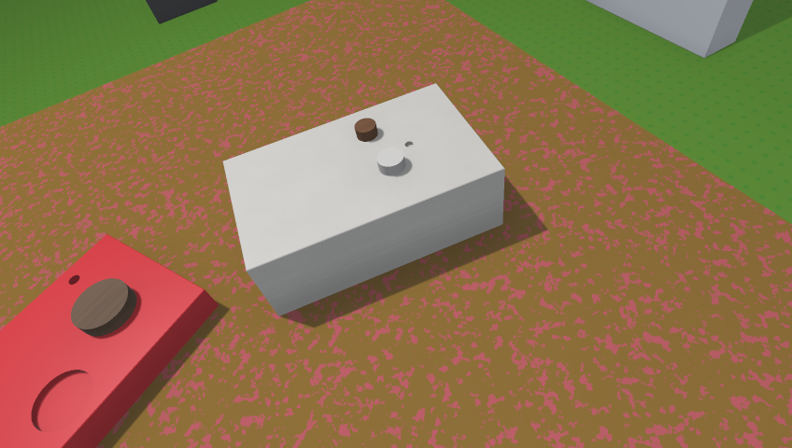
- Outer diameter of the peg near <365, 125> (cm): 1.6
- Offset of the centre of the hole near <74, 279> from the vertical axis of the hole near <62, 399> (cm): 9.8
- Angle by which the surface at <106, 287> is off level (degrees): 0
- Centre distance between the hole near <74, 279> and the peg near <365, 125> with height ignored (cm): 24.7
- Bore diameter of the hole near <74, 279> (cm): 0.9
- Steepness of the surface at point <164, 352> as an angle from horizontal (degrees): 90
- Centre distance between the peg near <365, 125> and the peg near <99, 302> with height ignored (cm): 22.2
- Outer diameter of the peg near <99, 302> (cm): 4.0
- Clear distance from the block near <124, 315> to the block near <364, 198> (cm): 4.1
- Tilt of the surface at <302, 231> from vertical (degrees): 90
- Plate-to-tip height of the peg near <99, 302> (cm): 1.1
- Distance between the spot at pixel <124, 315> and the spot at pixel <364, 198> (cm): 18.6
